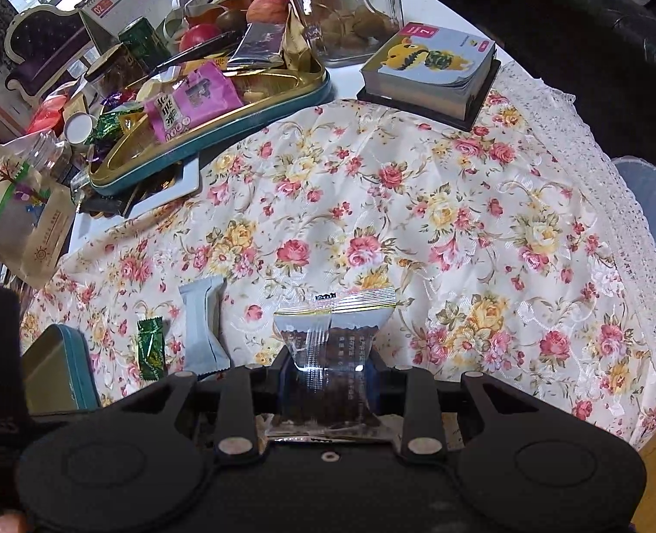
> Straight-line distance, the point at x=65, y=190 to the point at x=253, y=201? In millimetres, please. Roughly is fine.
Around 341mm
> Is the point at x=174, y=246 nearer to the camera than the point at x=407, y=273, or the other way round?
The point at x=407, y=273
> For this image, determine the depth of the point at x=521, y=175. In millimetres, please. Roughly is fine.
Around 242mm
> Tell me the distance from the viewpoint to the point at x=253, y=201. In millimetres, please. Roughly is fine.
Around 294mm
